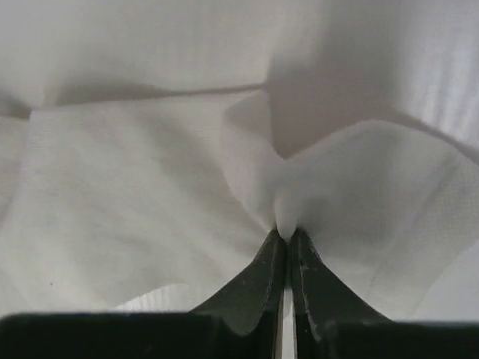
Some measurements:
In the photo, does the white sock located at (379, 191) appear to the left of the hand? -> no
